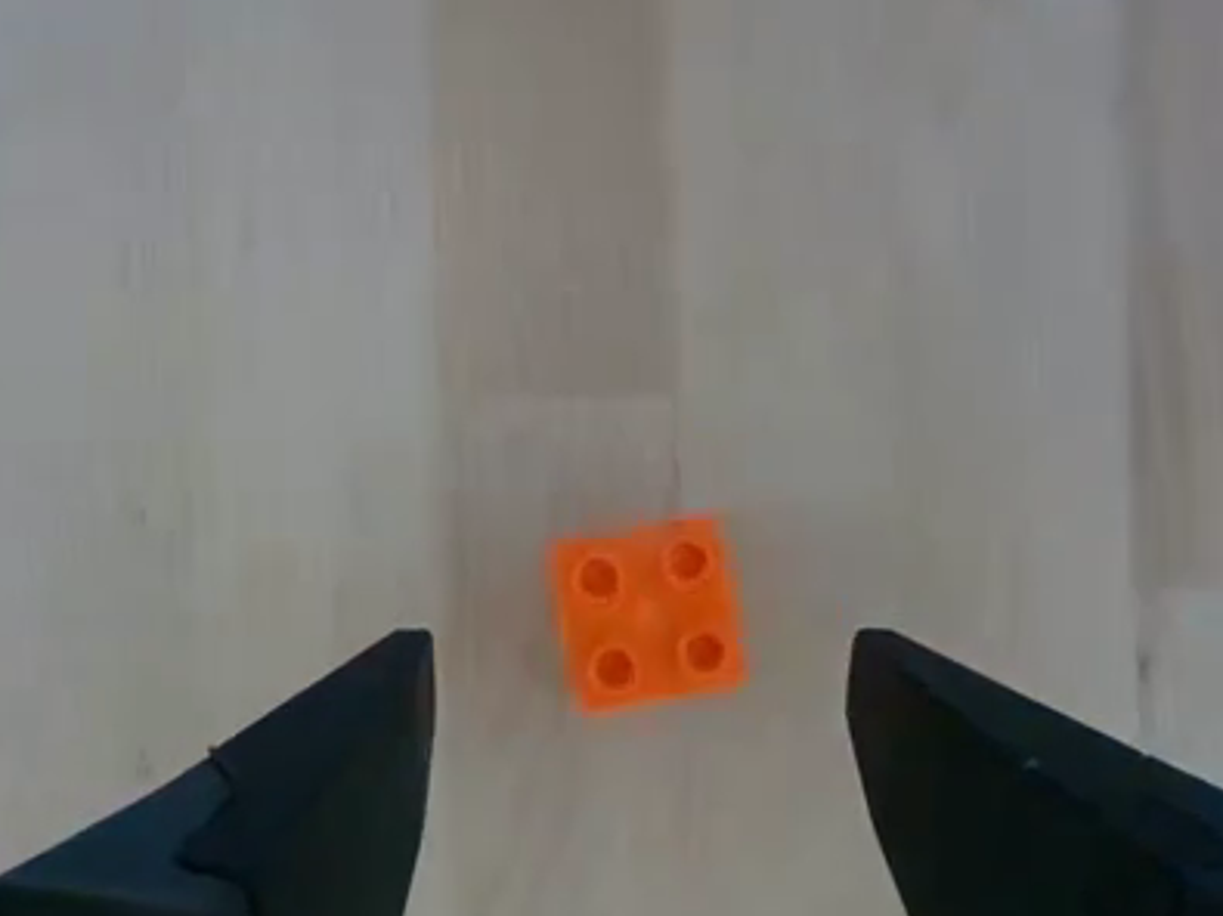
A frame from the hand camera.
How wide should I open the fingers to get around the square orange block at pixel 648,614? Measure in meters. roughly 0.033 meters
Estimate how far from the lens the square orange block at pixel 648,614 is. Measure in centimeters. I'd estimate 17.8 centimeters.
